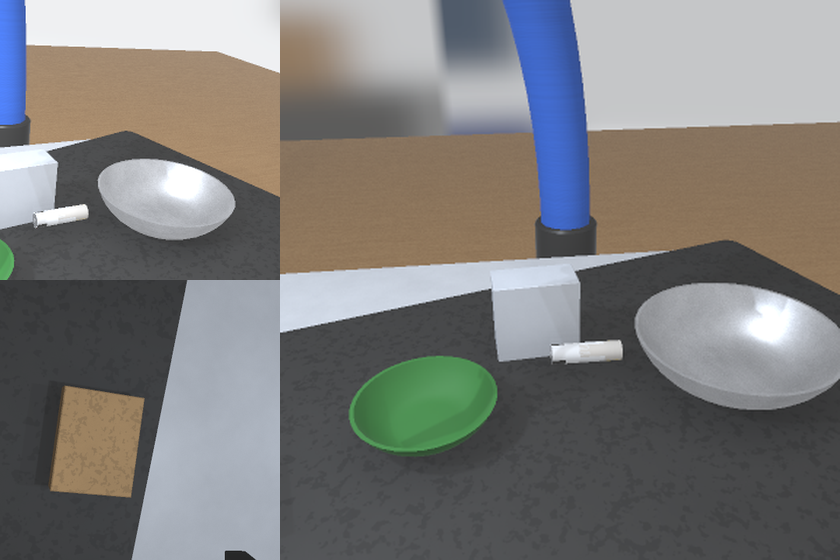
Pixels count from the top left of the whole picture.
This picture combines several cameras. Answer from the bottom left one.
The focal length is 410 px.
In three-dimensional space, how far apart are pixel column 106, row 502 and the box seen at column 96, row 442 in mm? 56
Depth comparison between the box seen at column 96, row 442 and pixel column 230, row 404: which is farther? pixel column 230, row 404
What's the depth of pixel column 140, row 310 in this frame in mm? 325
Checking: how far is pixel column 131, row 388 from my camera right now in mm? 324
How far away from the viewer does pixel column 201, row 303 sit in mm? 340
